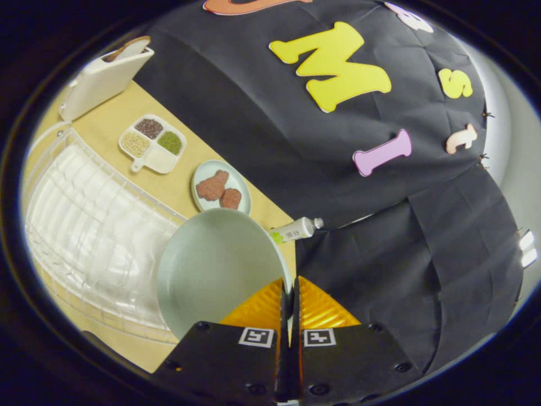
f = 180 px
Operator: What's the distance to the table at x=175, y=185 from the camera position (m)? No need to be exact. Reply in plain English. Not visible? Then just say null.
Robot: The depth is 0.41 metres.
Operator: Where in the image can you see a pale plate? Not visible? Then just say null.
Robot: x=211, y=267
